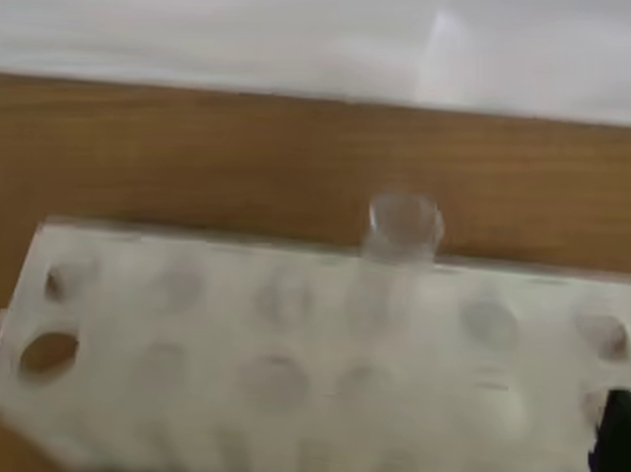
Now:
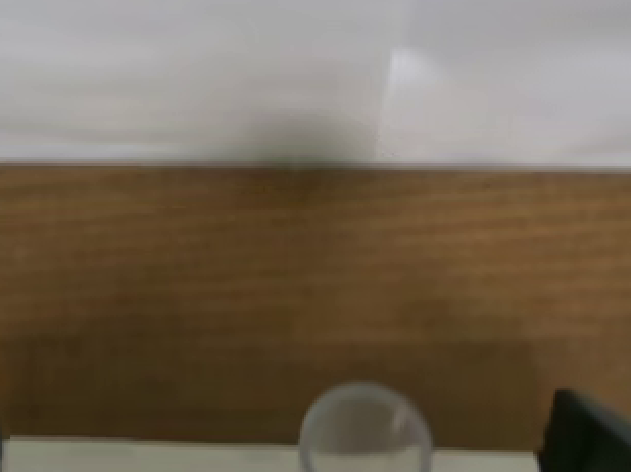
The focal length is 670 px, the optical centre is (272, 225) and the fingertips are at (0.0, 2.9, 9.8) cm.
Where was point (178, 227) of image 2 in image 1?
[257, 142]
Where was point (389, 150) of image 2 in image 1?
[426, 93]
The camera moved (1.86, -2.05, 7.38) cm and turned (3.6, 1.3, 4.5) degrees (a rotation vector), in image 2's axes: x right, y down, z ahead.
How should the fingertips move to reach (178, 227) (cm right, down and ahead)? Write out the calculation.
Match in image 1: (257, 142)
Lens distortion: small
Corrected for the turn = (257, 142) rotated by (-3.6, -1.3, -4.5) degrees = (237, 186)
Disparity in x = 237 − 178 = 59 px
Pixels from centre = 237 − 272 = -35 px
Depth = (focal length × move right − pixels from centre × move ahead) ÷ disparity = (670 × 1.86 − (-35) × 7.38) ÷ 59 = (1246.2 − (-258.3)) ÷ 59 = 1504.5 ÷ 59 = 25.5 cm
Right of the camera = (x − centre x) × depth ÷ focal length = (178 − 272) × 25.5 ÷ 670 = -3.6 cm
Down from the camera = (y − centre y) × depth ÷ focal length = (227 − 225) × 25.5 ÷ 670 = 0.1 cm
Offset = (right, down, depth) − fingertips = (-3.6, 0.1, 25.5) − (0.0, 2.9, 9.8) = (-3.6, -2.8, 15.7) cm
Between the fingers? no
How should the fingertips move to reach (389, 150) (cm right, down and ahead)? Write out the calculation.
Match in image 1: (426, 93)
Lens distortion: small
Corrected for the turn = (426, 93) rotated by (-3.6, -1.3, -4.5) degrees = (400, 126)
Disparity in y = 126 − 150 = -24 px
Pixels from centre = 126 − 225 = -99 px
Depth = (focal length × move down − pixels from centre × move ahead) ÷ disparity = (670 × (-2.05) − (-99) × 7.38) ÷ (-24) = (-1373.5 − (-730.62)) ÷ (-24) = -642.88 ÷ (-24) = 26.8 cm
Right of the camera = (x − centre x) × depth ÷ focal length = (389 − 272) × 26.8 ÷ 670 = 4.7 cm
Down from the camera = (y − centre y) × depth ÷ focal length = (150 − 225) × 26.8 ÷ 670 = -3.0 cm
Offset = (right, down, depth) − fingertips = (4.7, -3.0, 26.8) − (0.0, 2.9, 9.8) = (4.7, -5.9, 17.0) cm
Between the fingers? no
